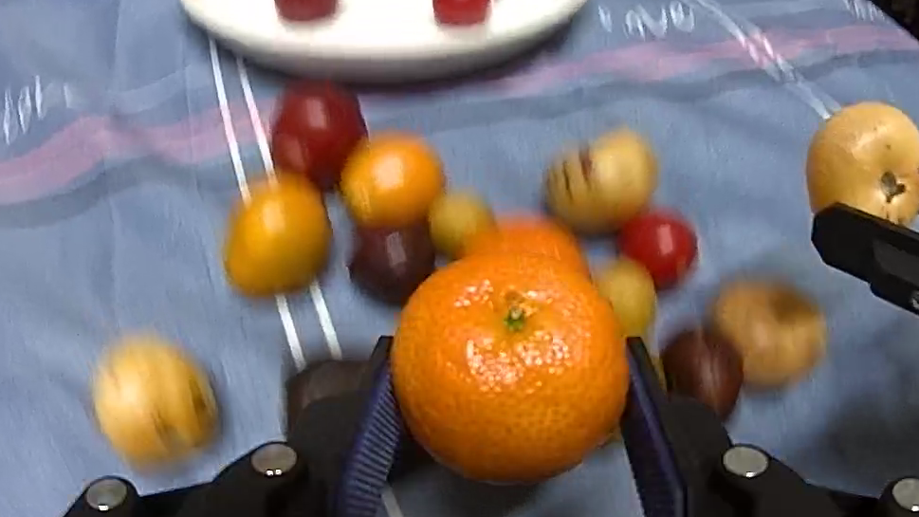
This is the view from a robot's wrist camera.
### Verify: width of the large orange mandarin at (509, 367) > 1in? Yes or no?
Yes

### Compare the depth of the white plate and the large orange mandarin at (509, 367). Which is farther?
Comparing the white plate with the large orange mandarin at (509, 367), the object at greater depth is the white plate.

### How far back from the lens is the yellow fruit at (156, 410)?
The camera is separated from the yellow fruit at (156, 410) by 5.3in.

